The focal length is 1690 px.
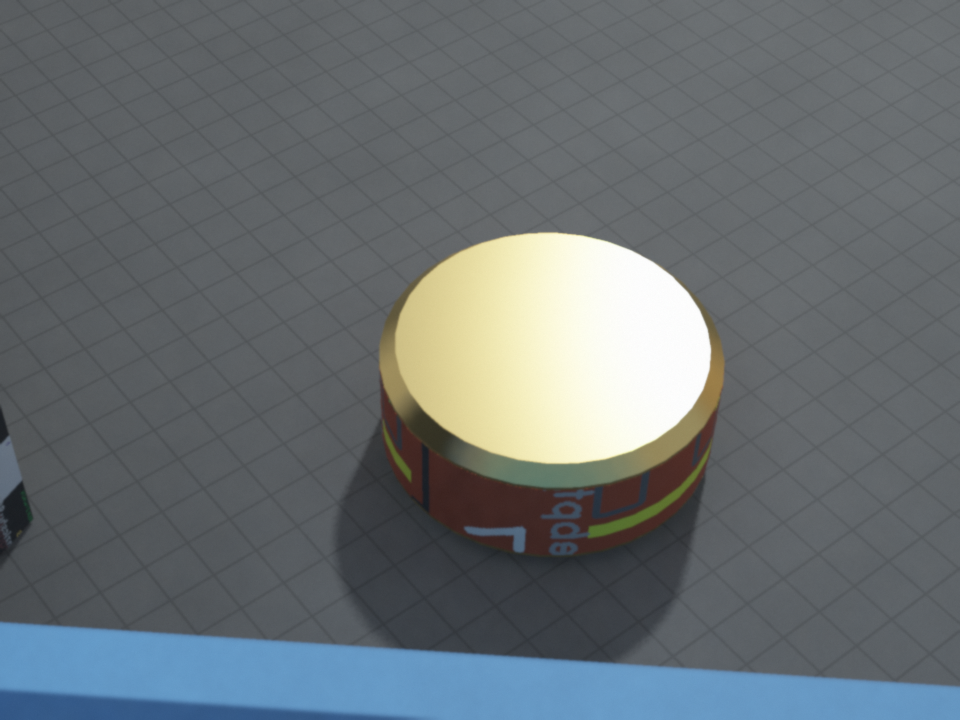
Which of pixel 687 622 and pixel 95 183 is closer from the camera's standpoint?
pixel 687 622

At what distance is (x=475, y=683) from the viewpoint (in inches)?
7.56

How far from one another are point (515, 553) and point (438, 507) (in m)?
0.02

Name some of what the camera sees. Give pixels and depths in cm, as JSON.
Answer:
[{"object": "can", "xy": [549, 394], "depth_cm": 40.2}]

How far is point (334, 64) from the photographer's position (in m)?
0.54

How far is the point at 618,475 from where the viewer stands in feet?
1.28

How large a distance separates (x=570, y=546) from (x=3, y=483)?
13.5 centimetres

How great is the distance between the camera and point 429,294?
1.391 ft

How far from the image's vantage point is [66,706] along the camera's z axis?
0.19 m

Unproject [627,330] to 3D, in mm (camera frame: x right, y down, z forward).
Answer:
(36, -7, 417)

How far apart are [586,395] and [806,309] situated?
9.9cm

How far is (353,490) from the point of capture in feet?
1.40

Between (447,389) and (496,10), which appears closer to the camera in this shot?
(447,389)

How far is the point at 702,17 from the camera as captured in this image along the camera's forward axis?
56.4 cm

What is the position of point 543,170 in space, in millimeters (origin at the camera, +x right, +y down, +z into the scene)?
(19, -57, 510)

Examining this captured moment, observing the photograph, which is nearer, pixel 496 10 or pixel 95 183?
pixel 95 183

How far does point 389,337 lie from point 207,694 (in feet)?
0.75

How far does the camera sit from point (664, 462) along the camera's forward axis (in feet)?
1.29
